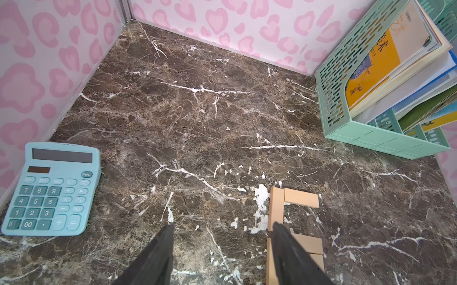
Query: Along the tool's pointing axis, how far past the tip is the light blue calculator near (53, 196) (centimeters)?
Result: 14.2
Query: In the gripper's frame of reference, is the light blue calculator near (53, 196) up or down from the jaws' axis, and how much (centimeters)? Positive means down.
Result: 11.3
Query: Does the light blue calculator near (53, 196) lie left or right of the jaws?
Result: left
